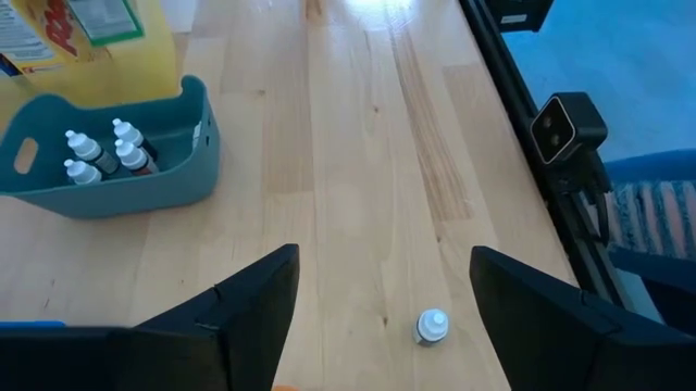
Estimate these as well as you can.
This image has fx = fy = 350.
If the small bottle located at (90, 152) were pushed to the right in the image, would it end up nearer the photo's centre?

Yes

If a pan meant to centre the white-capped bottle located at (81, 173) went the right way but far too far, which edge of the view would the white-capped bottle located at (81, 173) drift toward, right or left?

Right

